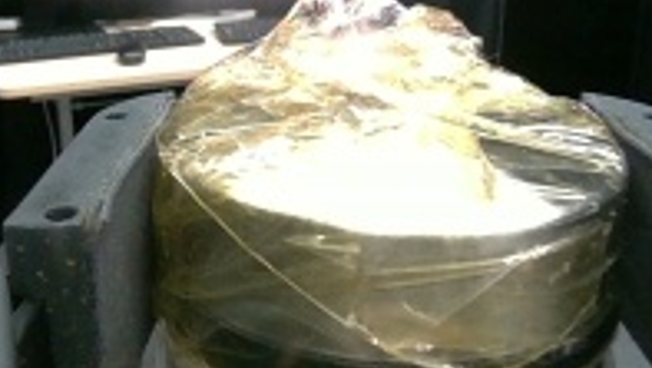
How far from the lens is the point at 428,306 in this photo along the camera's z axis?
0.073 metres

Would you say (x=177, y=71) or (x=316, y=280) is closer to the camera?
(x=316, y=280)

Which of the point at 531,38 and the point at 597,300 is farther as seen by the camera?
the point at 531,38

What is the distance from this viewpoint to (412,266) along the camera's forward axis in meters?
0.072

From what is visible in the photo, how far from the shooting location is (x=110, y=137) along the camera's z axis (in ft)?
0.288

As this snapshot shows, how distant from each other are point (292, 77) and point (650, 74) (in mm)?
1324

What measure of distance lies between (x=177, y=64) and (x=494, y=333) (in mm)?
1354

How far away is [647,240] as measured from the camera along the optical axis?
0.086 metres

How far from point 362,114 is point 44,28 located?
1.650m

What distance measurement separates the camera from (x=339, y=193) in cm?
7.5

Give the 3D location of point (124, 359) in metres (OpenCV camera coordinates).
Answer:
(-0.022, 0.019, 0.081)

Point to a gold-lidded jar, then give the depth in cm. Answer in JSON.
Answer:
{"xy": [382, 240], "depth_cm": 7.1}

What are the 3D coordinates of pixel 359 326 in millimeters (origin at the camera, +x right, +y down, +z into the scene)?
(3, 14, 73)

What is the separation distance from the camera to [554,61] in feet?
4.786

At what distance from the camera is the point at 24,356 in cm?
6.8

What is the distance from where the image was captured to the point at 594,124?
0.092 metres

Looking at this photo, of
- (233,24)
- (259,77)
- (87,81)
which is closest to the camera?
(259,77)
